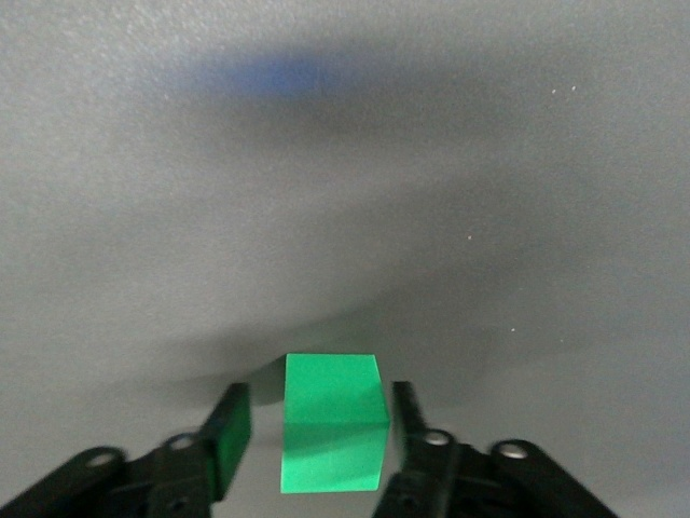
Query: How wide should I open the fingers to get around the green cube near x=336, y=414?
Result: roughly 3.2 centimeters
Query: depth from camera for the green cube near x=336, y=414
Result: roughly 13.3 centimeters
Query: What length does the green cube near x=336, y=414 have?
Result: roughly 4.6 centimeters
